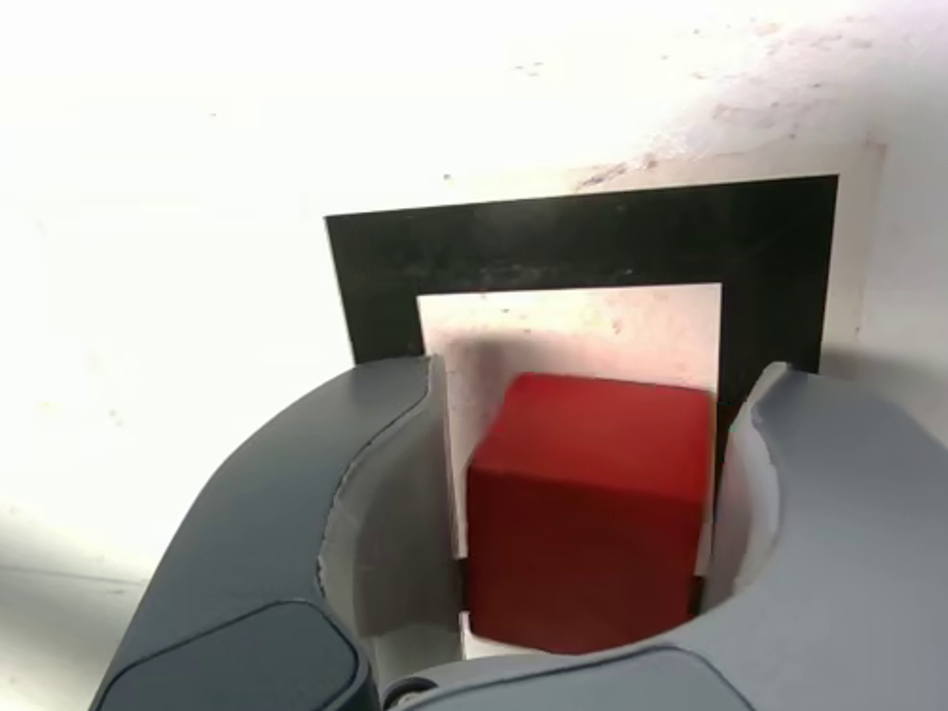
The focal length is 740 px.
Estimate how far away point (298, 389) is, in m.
0.182
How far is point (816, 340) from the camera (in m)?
0.139
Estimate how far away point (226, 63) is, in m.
0.148
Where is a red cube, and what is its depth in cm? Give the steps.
Position in the image: (588, 469)
Endpoints: (468, 504), (700, 528)
Size in pixels = sqrt((700 - 468)^2 + (528 - 504)^2) = 233 px
Real size: about 3.9 cm
Distance = focal length * real size / size in pixels = 740 * 3.9 / 233 = 12.4 cm
